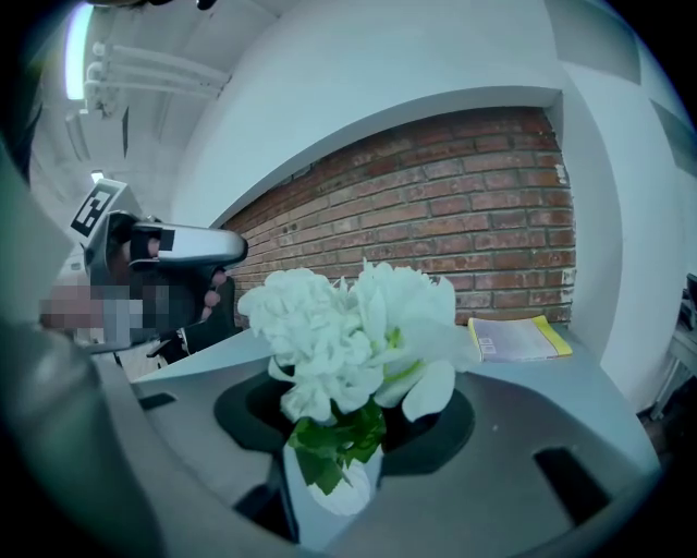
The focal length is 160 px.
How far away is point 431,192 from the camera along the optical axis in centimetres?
44.3

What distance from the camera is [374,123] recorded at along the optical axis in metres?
0.390

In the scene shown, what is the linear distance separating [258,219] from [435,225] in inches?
36.82

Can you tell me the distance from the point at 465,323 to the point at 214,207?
63.01 inches

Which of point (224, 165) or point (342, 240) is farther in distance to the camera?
point (224, 165)

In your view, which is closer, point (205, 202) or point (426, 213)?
point (426, 213)

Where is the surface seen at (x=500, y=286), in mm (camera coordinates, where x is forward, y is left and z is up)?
(386, -459, -38)

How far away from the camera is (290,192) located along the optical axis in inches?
28.86

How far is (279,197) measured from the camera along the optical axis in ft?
2.548

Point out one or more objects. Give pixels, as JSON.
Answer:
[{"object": "white flowers", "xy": [350, 327]}, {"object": "vase", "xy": [327, 497]}]

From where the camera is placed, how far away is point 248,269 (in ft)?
3.498

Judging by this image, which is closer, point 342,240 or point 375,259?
point 375,259

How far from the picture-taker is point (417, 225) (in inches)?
19.14

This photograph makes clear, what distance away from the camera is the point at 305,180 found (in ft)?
2.206

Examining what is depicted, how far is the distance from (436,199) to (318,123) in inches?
18.18

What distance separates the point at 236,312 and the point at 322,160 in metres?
1.408

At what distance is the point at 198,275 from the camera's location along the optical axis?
12.5cm

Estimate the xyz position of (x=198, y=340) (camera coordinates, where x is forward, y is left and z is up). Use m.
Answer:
(0.954, 1.129, -0.512)
